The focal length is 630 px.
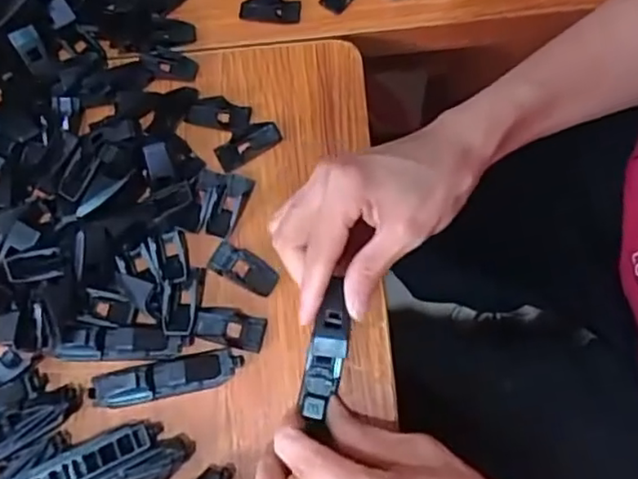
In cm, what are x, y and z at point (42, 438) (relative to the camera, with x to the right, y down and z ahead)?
(-14.8, 10.4, 34.4)

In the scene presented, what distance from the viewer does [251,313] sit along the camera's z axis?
1.189 feet

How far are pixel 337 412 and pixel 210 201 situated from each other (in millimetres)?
139

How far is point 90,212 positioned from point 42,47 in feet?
0.442

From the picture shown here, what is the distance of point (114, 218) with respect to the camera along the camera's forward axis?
1.154 feet

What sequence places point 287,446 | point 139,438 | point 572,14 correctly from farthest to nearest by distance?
point 572,14 > point 139,438 > point 287,446

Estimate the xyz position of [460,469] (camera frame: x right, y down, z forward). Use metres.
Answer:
(0.063, 0.102, 0.296)

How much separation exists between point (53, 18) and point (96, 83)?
0.061 meters

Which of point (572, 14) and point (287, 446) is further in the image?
point (572, 14)

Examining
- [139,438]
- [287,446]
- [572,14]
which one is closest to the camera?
[287,446]

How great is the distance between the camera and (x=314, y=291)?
0.330 meters

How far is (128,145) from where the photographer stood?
0.373m

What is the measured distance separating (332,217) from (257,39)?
0.555ft

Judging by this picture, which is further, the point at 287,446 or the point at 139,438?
the point at 139,438

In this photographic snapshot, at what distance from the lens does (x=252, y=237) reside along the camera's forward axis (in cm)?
37.5

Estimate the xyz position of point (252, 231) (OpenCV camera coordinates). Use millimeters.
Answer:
(-41, -6, 375)

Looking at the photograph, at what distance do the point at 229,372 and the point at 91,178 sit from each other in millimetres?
135

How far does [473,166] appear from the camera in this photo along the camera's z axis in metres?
0.325

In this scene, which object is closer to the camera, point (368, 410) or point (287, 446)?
point (287, 446)

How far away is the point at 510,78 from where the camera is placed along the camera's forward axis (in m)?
0.355

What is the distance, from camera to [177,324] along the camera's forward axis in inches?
13.91

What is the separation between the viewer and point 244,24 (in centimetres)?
42.0

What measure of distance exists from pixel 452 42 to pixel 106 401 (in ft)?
1.045
